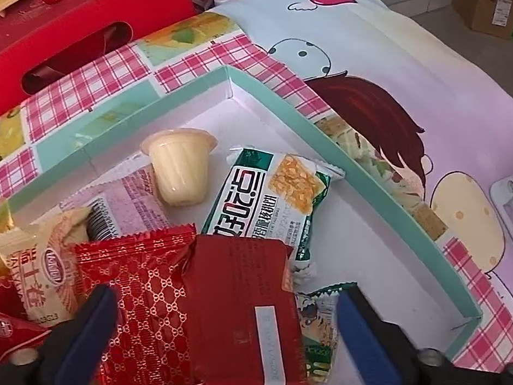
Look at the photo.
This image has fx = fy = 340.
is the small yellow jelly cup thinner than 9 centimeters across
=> Yes.
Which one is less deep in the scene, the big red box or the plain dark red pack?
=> plain dark red pack
